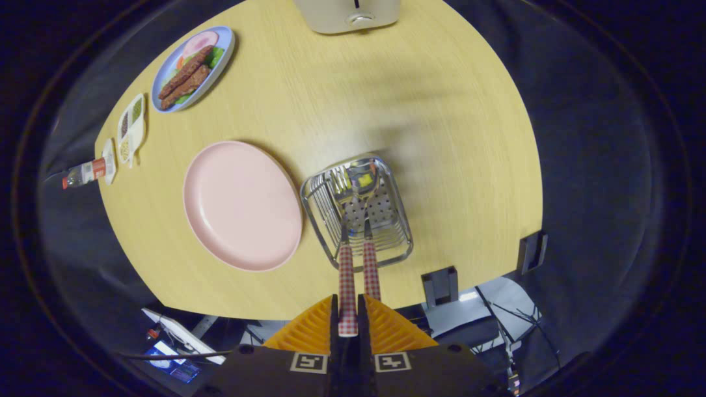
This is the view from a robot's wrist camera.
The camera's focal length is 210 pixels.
**In this picture, how far from the camera is the wooden table seen at x=452, y=131?**
0.232 m

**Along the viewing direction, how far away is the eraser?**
I don't see the eraser anywhere in the frame.

**camera to the spot at x=529, y=209 distance pls**
0.250 m

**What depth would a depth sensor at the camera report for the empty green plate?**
I can't answer that: there isn't an empty green plate in the photo.

**Give the pixel coordinates of a pink plate.**
x=242, y=205

**How far into the scene is the spot at x=349, y=296, counting from the camera?**
0.127 m

